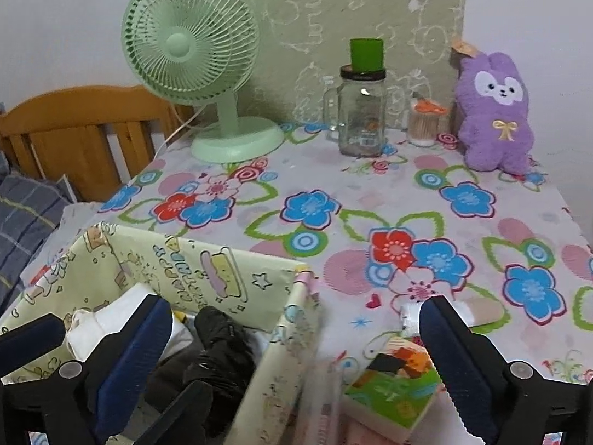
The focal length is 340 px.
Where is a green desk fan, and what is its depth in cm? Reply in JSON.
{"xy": [189, 30], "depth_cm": 38.7}
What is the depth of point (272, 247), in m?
0.37
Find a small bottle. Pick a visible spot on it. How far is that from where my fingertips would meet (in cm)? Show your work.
Where the fingertips would meet: pixel (297, 300), depth ≈ 12.9 cm
Small bottle: pixel (362, 90), depth ≈ 46.9 cm
Ahead = object depth − fingertip depth = 46.9 − 12.9 = 34.0 cm
Right of the fingertips ≈ 9.9 cm
Down from the fingertips ≈ -20.9 cm
Distance = √(ahead² + right² + down²) = √(34.0² + 9.9² + (-20.9)²) = 41.1 cm
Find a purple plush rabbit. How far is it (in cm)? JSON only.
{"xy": [496, 134], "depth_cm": 44.8}
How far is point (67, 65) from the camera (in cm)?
71.0
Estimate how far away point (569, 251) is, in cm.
31.4
